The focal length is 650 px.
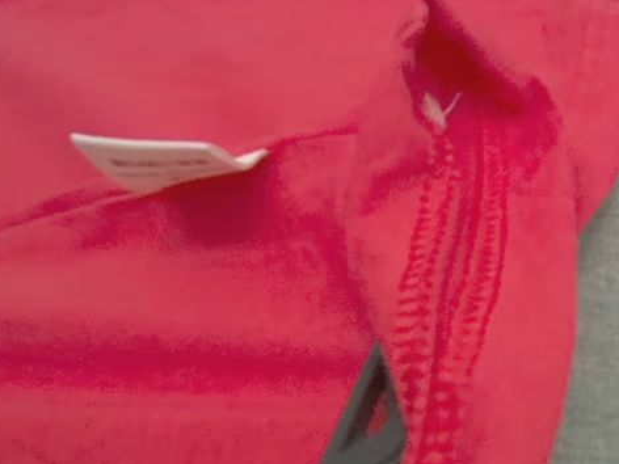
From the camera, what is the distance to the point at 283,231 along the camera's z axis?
147 mm

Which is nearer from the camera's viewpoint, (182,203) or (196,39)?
(182,203)

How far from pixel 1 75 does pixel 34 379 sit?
13.0cm

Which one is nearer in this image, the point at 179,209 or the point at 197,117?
the point at 179,209

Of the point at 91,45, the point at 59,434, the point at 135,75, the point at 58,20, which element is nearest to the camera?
the point at 59,434

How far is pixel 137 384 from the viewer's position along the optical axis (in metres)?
0.14

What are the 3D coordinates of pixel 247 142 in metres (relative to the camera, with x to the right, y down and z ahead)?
(-0.015, -0.023, 0.175)

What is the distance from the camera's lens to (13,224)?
7.14 inches

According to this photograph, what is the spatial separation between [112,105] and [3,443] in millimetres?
106

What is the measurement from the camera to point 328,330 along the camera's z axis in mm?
124

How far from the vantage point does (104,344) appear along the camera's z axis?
14.3cm

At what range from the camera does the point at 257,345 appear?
12.8cm

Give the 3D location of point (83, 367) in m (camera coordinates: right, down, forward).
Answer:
(-0.048, 0.029, 0.144)

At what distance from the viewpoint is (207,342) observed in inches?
5.25

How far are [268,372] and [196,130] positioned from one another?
0.277 ft

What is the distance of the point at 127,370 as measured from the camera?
0.14 m

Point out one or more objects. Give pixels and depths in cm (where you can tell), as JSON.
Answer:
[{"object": "red hem", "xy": [458, 378]}, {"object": "white label", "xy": [161, 159], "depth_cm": 15.3}]

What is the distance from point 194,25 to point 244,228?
0.11 meters
